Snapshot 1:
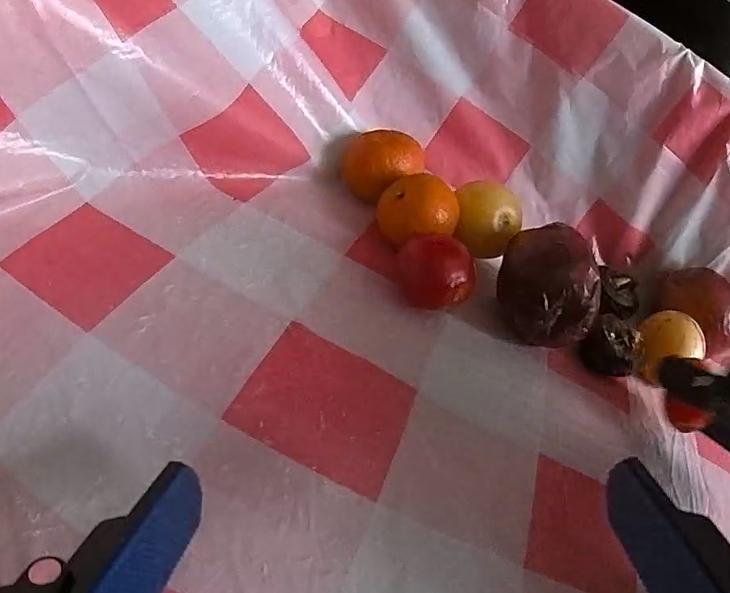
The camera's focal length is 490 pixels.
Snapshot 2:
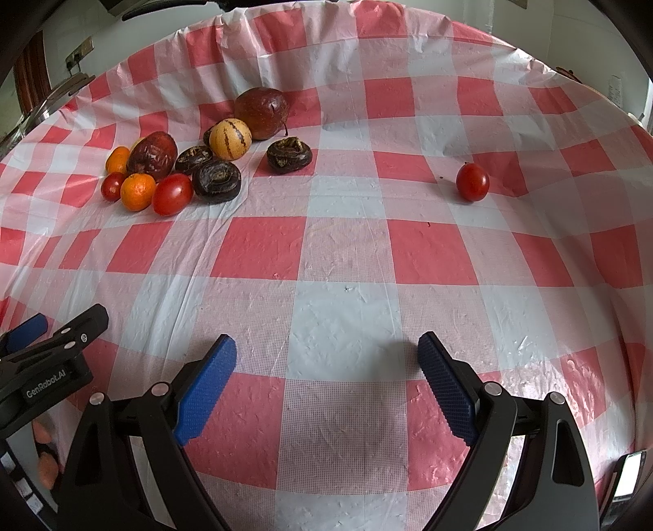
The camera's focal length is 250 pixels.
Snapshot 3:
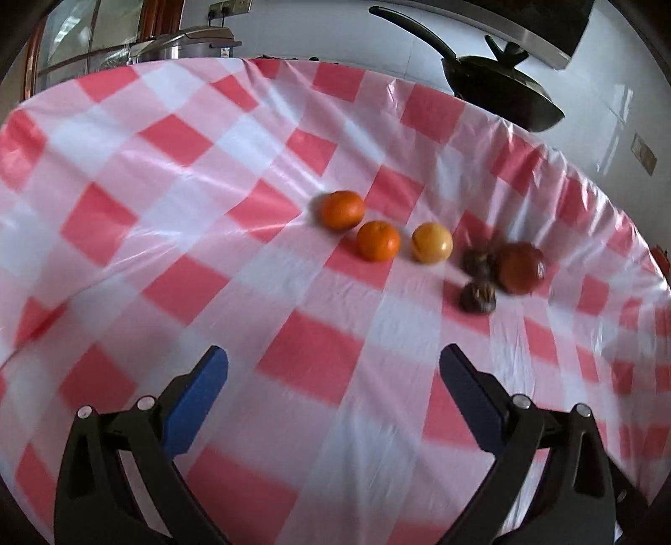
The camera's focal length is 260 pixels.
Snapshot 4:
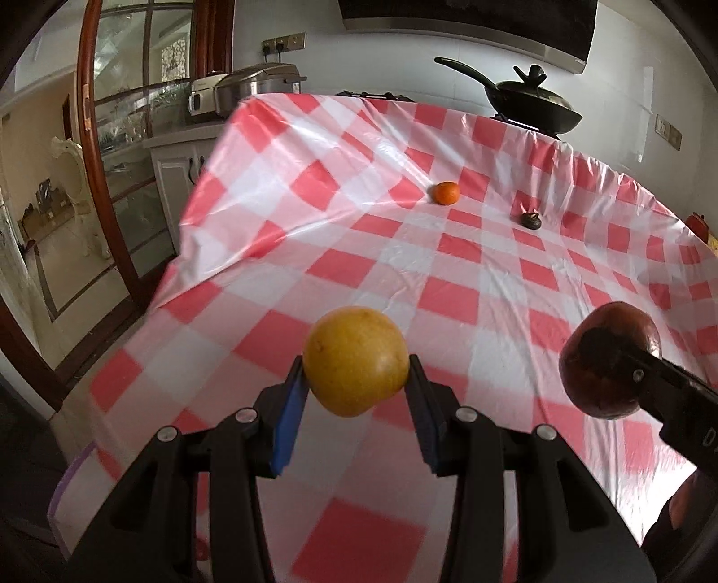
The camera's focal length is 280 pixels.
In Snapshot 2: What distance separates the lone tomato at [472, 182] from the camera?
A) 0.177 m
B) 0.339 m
A

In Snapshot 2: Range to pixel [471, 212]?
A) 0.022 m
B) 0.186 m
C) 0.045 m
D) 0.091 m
B

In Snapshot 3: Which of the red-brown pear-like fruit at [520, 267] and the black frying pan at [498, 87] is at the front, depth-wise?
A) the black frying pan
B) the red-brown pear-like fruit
B

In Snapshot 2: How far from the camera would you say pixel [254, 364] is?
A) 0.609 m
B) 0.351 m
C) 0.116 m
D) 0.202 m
C

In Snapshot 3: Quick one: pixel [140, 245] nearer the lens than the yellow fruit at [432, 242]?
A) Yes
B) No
A

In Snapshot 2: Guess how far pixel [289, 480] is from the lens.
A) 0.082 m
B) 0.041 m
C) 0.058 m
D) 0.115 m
A

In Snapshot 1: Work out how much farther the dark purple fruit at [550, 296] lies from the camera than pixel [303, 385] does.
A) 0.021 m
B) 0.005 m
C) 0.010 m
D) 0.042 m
D

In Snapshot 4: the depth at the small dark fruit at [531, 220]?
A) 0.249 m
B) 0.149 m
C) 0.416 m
C

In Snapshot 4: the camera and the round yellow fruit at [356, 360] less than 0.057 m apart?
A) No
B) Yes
A

